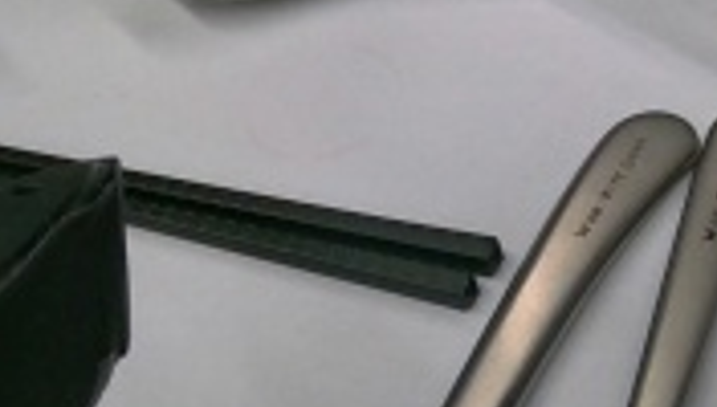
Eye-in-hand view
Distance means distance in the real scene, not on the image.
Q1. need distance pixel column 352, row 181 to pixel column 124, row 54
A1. 8.2 centimeters

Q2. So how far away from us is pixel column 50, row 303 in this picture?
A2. 7.6 centimeters

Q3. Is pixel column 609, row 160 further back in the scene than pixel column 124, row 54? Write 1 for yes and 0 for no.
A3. 0

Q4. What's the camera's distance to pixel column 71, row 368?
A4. 8.1 centimeters

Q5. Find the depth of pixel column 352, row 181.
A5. 19.5 centimeters

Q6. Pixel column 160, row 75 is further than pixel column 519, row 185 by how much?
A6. 4.3 centimeters

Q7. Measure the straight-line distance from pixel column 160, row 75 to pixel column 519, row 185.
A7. 9.9 centimeters

